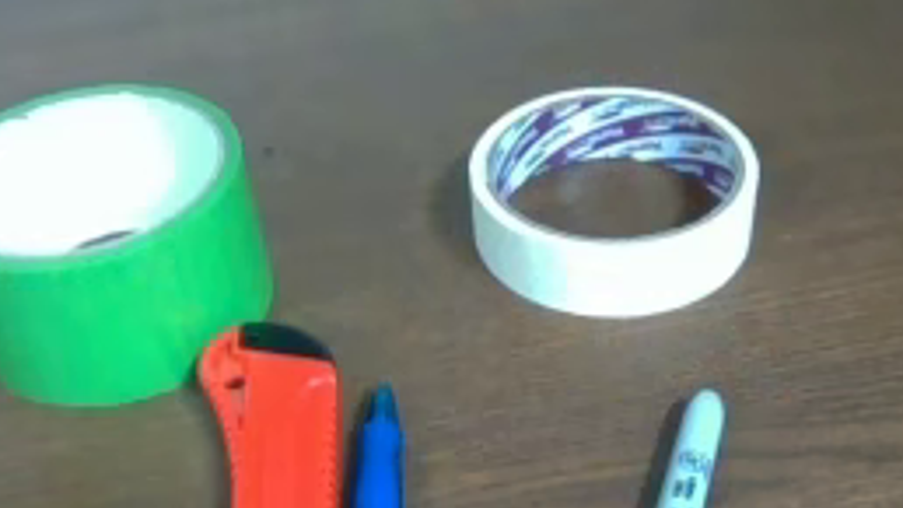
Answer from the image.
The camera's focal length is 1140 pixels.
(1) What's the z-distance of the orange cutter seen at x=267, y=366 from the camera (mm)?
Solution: I'd say 307 mm.
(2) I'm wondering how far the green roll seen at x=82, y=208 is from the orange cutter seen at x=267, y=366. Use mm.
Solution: Roughly 107 mm in a straight line.
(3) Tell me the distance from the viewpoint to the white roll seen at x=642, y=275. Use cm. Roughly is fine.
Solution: 34 cm or so.
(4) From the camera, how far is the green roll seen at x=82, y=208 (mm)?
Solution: About 365 mm.
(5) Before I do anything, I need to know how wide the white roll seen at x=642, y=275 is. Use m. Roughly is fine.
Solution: That'd be about 0.08 m.
